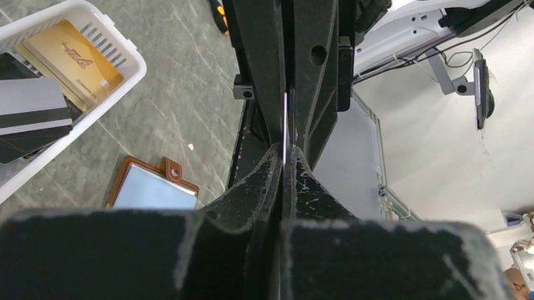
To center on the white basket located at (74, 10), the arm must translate left.
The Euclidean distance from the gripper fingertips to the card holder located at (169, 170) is 29.3 cm.
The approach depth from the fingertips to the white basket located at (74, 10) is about 23.3 cm.
